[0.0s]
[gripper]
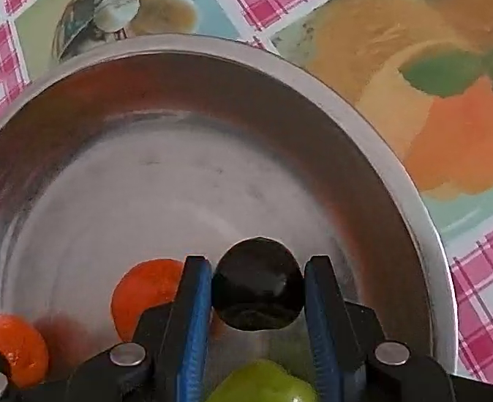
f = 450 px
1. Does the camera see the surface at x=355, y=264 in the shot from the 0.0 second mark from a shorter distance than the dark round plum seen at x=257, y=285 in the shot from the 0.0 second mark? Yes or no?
no
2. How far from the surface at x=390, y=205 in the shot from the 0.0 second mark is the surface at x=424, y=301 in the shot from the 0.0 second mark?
32 mm
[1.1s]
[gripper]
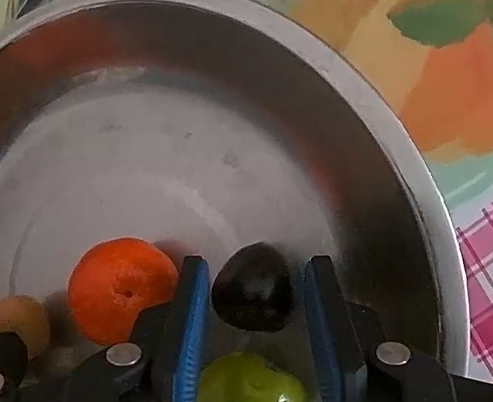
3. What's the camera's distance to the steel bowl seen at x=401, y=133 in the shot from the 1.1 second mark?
111 mm
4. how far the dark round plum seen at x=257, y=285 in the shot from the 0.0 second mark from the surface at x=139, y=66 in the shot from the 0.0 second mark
107 mm
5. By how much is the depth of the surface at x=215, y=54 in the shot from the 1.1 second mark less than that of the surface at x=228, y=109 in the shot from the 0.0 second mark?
35 mm
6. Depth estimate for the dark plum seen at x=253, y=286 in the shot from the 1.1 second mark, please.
126 mm
